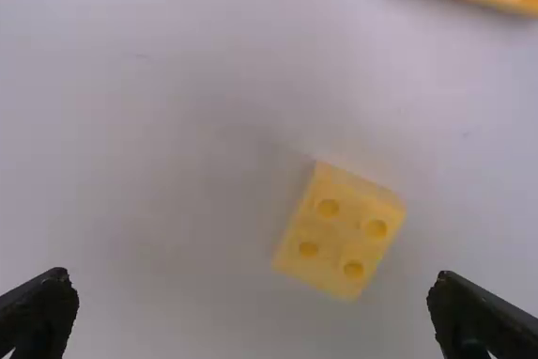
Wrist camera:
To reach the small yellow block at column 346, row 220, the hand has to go right.
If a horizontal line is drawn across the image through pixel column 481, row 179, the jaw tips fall below it.
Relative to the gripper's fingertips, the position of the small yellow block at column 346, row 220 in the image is higher.
